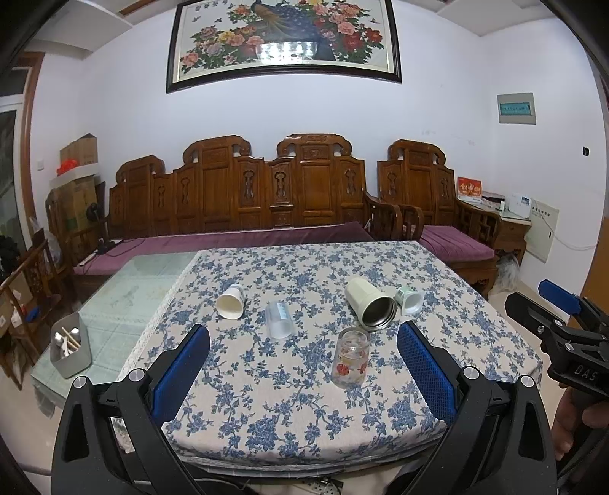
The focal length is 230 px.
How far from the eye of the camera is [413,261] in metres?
0.83

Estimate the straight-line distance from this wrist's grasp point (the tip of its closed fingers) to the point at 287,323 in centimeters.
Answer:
36.1

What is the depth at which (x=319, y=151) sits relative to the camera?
1.50 metres

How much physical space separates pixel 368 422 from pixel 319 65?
1902 mm

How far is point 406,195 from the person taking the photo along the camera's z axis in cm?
159.2

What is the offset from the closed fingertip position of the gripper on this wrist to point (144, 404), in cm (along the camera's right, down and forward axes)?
(-5.1, 1.2, -8.0)

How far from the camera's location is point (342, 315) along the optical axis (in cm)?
56.5

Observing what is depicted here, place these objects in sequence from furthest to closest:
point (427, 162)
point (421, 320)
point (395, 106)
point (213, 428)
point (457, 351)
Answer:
1. point (427, 162)
2. point (395, 106)
3. point (421, 320)
4. point (457, 351)
5. point (213, 428)

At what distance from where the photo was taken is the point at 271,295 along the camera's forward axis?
2.125 feet

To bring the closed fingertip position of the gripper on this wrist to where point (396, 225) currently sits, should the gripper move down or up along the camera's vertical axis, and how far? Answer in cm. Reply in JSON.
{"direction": "up", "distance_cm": 19.6}

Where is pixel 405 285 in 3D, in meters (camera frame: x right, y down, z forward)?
(0.314, 0.081, 0.676)

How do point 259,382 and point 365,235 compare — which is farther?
point 365,235

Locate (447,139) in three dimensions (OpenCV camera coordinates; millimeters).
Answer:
(1176, -979, 1480)

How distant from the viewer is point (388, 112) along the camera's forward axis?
1.41 metres

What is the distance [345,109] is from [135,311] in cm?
168.9

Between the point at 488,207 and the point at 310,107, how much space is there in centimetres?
158.2

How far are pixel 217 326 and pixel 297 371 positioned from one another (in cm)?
23.5

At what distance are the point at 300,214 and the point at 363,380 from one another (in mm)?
1327

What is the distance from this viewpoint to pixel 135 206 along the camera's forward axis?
1492 mm

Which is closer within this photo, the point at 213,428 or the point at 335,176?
the point at 213,428

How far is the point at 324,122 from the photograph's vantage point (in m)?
1.44

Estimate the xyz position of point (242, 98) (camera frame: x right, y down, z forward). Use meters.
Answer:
(-0.439, -1.137, 1.333)

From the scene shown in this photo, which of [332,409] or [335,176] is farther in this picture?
[335,176]

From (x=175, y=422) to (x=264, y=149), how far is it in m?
1.61

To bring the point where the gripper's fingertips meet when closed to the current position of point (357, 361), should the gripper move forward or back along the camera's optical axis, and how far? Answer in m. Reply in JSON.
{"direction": "forward", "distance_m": 0.209}

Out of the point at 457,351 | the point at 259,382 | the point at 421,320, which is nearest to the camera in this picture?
the point at 259,382

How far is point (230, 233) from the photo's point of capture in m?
1.49
